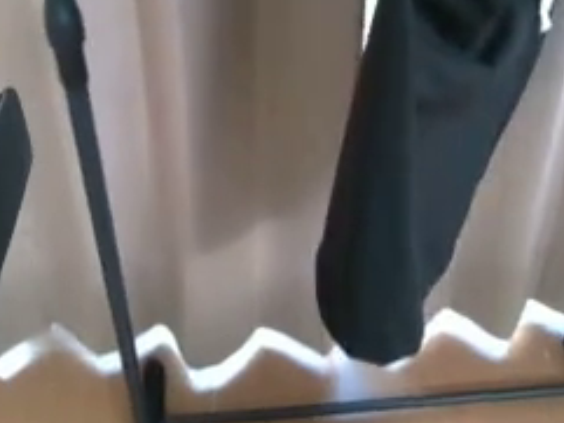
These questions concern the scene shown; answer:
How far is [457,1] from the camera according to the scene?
1.788ft

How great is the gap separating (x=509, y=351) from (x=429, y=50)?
0.968 m

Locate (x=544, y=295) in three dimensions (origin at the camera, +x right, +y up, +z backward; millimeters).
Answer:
(472, -149, -1413)

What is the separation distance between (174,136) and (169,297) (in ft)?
1.190

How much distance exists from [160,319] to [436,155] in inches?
33.01

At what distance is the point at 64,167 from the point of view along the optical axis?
106.9 cm

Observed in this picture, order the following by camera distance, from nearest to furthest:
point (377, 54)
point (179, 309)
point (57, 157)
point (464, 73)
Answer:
1. point (377, 54)
2. point (464, 73)
3. point (57, 157)
4. point (179, 309)

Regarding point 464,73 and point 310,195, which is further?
point 310,195

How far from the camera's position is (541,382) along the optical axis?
136.7 centimetres

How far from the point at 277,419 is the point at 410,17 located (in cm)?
95.2

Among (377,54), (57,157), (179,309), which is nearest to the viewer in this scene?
(377,54)

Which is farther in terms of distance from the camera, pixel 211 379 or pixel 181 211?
pixel 211 379

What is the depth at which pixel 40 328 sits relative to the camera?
138.3 centimetres

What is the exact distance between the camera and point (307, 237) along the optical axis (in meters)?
1.217

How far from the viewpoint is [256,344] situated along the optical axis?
142.3 cm

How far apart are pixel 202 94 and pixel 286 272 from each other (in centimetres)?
40.3

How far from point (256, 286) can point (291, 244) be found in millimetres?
131

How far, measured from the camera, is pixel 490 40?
62.8 centimetres

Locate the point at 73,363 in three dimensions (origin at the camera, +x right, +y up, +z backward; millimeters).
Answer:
(-386, -276, -1418)

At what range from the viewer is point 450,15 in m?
0.554

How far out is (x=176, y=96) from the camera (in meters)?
0.982

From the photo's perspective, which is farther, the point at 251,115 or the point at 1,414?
the point at 1,414

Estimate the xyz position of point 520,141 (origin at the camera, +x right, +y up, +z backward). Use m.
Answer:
(0.337, 0.103, -1.090)
